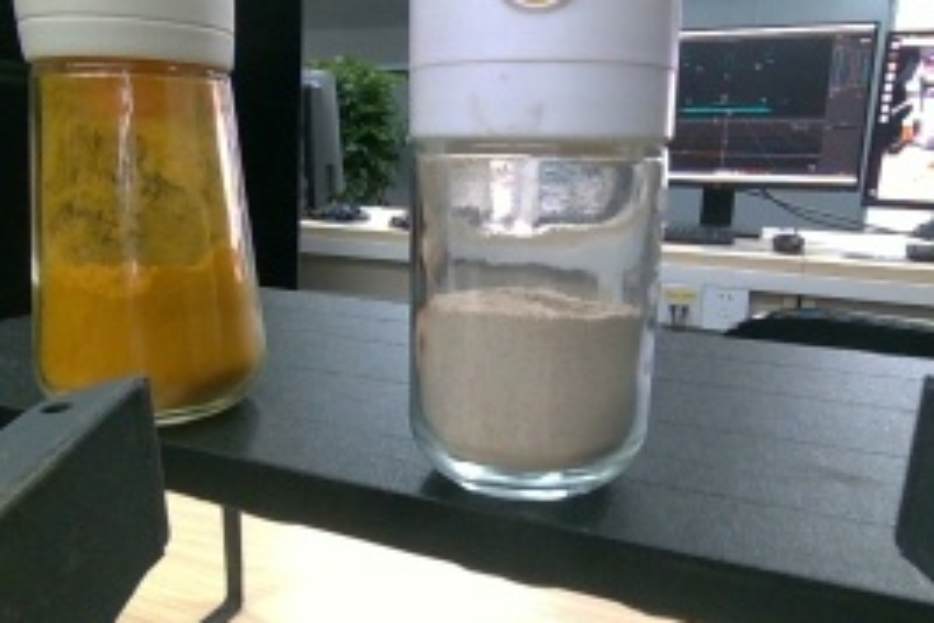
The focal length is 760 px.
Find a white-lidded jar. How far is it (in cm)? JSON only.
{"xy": [547, 8], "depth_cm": 15.3}
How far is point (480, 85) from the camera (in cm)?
16.0
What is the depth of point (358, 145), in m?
3.863
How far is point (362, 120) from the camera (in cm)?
385.8
